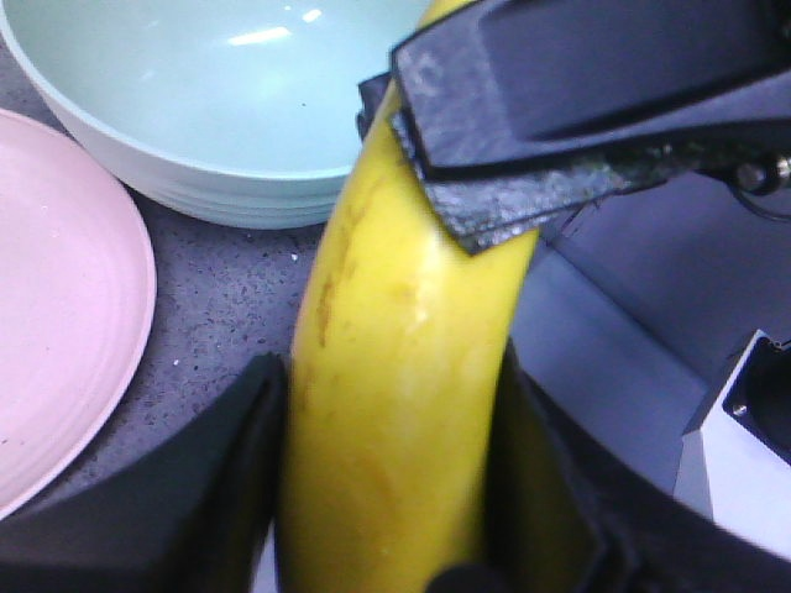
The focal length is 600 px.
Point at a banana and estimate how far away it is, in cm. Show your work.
Pixel: (404, 318)
Endpoints: (295, 333), (499, 367)
Apparent size = √((499 - 295)² + (367 - 333)²) = 207 px
Actual size ≈ 3.8 cm
Depth = focal length · actual size / apparent size = 600 · 3.8 / 207 = 11.0 cm
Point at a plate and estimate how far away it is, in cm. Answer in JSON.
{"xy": [78, 278], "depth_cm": 26.8}
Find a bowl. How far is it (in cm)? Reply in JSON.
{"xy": [218, 108], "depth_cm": 32.5}
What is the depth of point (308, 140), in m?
0.33
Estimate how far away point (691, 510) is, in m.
0.08
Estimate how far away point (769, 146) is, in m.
0.11
